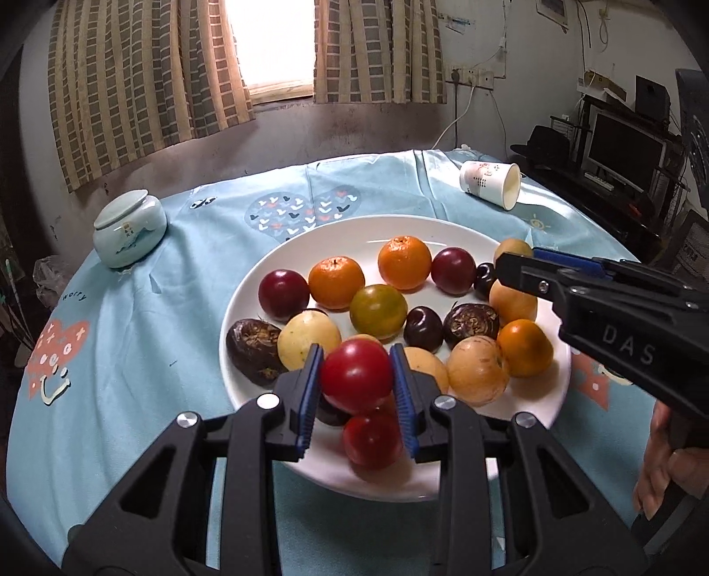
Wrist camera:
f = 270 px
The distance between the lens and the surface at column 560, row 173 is 77.5 centimetres.
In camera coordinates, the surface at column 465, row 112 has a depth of 90.3 centimetres.
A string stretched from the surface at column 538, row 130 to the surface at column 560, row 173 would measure 22.6 centimetres.
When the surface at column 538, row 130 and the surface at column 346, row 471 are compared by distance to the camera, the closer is the surface at column 346, row 471.
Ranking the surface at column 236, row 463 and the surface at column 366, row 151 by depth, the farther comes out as the surface at column 366, row 151.
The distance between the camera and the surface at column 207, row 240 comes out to 32.5 centimetres.
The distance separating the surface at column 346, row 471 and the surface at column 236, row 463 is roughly 8.5 centimetres.
